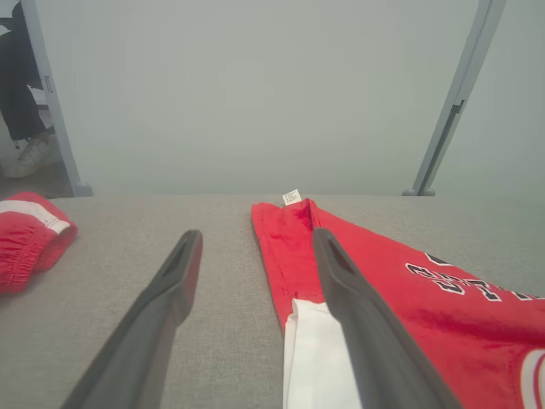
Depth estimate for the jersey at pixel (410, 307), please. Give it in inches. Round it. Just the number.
10
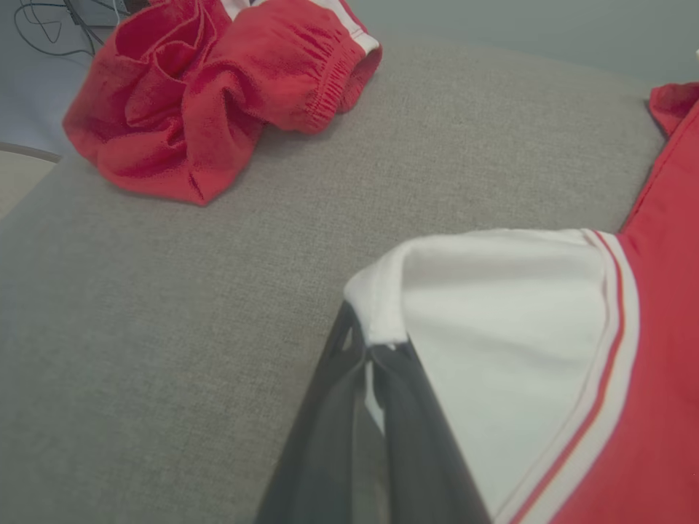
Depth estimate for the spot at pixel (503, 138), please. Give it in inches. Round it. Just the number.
9
